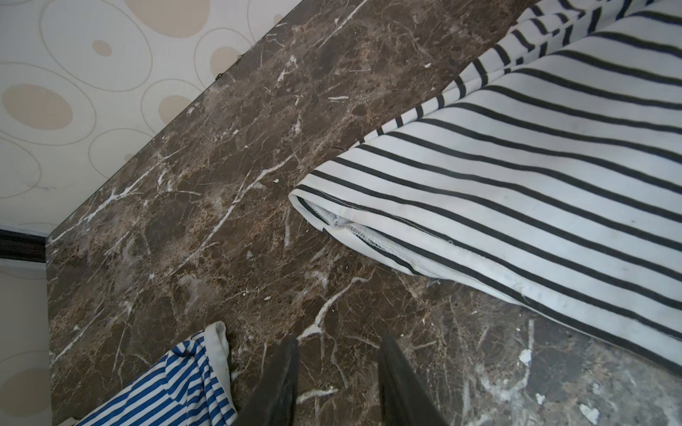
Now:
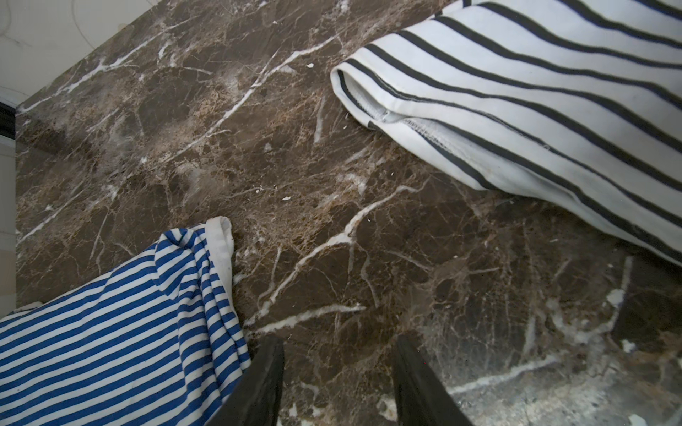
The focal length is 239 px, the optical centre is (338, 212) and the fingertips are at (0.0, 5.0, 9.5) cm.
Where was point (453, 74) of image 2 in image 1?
[380, 183]
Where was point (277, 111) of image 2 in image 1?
[254, 222]
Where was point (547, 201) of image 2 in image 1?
[461, 283]
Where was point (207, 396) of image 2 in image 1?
out of view
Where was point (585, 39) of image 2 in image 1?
[468, 149]
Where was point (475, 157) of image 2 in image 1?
[402, 254]
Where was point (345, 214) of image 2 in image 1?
[314, 307]
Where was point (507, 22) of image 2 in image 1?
[410, 144]
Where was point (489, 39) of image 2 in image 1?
[401, 156]
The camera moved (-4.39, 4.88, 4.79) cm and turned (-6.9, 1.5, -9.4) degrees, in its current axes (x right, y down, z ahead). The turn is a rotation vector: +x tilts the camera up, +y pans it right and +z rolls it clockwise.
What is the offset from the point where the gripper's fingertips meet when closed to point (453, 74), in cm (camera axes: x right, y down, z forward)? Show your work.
Same point in image 1: (380, 183)
Lens distortion: small
Without the rotation = (380, 183) rotated by (6.9, -1.5, 9.4) degrees = (381, 160)
Disparity in y = 160 - 74 = 86 px
Pixels from centre = 160 - 212 = -52 px
Depth = (focal length × move down - pixels from centre × move ahead) / disparity = (239 × 4.88 - (-52) × 4.79) / 86 = (1166.32 - (-249.08)) / 86 = 1415.4 / 86 = 16.5 cm
Right of the camera ≈ 8.0 cm
Down from the camera ≈ -8.9 cm
Offset = (right, down, depth) - fingertips = (8.0, -8.9, 16.5) - (0.0, 5.0, 9.5) = (8.0, -13.9, 7.0) cm
Between the fingers? no
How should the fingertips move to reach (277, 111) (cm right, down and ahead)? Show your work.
Same point in image 1: (254, 222)
Lens distortion: small, but non-square pixels can throw off triangulation
Estimated depth ≈ 21.7 cm
Right of the camera ≈ -5.5 cm
Down from the camera ≈ -8.6 cm
Offset = (right, down, depth) - fingertips = (-5.5, -8.6, 21.7) - (0.0, 5.0, 9.5) = (-5.5, -13.6, 12.2) cm
Between the fingers? no
